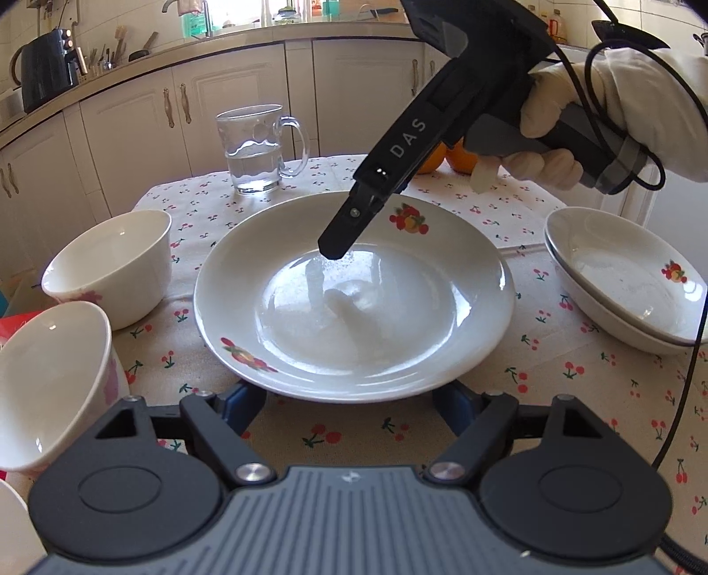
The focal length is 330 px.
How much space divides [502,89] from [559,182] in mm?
65

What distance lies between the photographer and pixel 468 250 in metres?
0.19

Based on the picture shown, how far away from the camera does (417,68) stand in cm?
91.5

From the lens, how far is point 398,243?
0.743ft

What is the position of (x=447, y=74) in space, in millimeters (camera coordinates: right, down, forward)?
(44, -102, 122)

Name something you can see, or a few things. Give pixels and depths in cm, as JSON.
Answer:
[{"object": "fruit-patterned plate", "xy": [230, 274], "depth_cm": 18.4}]

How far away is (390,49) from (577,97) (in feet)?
3.31

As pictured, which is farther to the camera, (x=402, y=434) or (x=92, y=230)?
(x=92, y=230)

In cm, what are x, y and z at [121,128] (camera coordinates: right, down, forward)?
(-77.1, -57.1, 80.3)

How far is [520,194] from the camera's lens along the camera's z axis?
1.193 feet

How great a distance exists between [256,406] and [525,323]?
0.560ft

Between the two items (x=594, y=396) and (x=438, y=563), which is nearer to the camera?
(x=438, y=563)

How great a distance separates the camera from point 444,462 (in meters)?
0.06

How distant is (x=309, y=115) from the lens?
38.07 inches

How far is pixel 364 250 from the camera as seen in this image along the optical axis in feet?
0.73

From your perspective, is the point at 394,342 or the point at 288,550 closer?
the point at 288,550

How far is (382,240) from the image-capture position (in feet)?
0.75

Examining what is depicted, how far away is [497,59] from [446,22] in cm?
3.6
